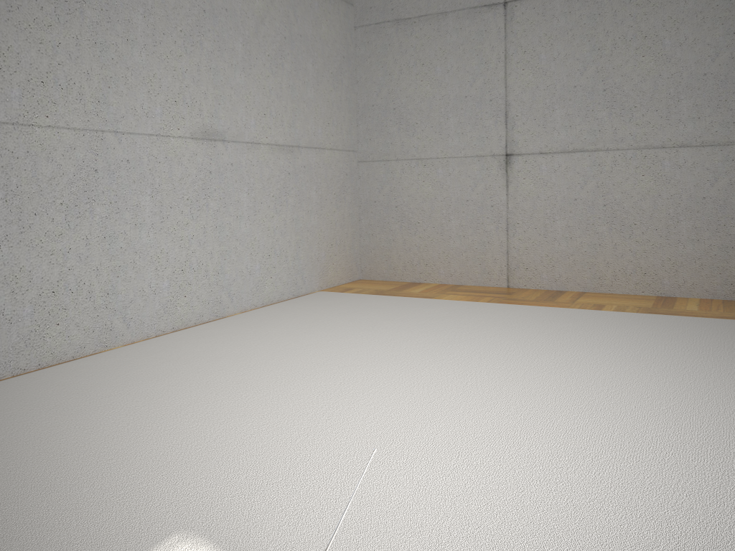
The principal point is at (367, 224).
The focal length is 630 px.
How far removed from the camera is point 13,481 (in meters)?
1.89

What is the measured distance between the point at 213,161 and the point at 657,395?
293 cm

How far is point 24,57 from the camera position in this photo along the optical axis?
303 cm

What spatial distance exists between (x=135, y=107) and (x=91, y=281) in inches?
39.7

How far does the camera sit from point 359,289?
5.32 m

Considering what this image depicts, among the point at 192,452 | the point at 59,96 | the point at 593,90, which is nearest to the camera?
the point at 192,452

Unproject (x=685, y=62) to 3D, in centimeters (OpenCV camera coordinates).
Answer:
(226, -115, 451)

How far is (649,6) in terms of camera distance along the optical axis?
4.60 m

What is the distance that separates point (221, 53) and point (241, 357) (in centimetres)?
210

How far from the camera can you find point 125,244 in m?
3.56

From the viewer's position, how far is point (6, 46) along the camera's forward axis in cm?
295

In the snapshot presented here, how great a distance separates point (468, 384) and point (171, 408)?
122cm

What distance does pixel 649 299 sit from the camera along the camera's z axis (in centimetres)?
456

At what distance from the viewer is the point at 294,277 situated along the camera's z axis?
499cm

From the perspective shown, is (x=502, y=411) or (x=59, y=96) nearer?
(x=502, y=411)

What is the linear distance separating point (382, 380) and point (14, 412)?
148 cm

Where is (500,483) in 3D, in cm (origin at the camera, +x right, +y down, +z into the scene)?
(38, 74, 180)

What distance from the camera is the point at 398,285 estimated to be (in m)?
5.50

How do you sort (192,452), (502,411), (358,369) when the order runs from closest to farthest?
(192,452)
(502,411)
(358,369)

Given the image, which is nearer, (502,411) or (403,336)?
(502,411)

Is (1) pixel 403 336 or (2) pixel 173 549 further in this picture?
(1) pixel 403 336

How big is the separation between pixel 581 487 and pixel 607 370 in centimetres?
120

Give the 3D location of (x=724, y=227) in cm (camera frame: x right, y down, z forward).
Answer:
(251, 2, 446)
